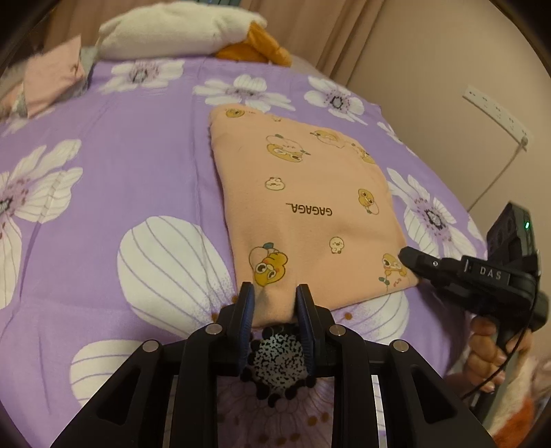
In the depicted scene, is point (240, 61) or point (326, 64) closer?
point (240, 61)

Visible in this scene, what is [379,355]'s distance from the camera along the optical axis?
6.5 cm

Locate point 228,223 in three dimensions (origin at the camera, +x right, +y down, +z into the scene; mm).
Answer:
(-30, -8, 135)

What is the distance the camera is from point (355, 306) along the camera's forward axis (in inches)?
4.98

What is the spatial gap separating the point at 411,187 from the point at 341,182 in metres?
0.23

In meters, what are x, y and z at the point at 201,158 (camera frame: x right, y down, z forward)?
(-0.069, -0.073, 0.181)

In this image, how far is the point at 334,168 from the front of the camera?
7.23 inches

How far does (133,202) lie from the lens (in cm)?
12.9

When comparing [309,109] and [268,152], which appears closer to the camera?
[268,152]

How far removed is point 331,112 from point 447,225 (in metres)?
0.41

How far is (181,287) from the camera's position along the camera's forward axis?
107 millimetres

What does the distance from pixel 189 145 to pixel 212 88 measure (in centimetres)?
30.0

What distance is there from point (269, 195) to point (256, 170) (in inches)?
1.03

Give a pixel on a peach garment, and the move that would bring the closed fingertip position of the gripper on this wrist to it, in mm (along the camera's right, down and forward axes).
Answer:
(303, 192), offset (21, -65, 16)

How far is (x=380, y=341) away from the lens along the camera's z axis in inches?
4.50

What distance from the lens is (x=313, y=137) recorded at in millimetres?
214

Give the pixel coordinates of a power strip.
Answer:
(496,114)

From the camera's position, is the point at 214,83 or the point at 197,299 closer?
the point at 197,299

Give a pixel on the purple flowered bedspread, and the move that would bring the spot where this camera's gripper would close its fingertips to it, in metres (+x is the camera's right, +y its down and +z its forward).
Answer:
[137, 172], offset (-0.118, -0.090, 0.018)

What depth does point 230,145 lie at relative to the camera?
16.5 cm
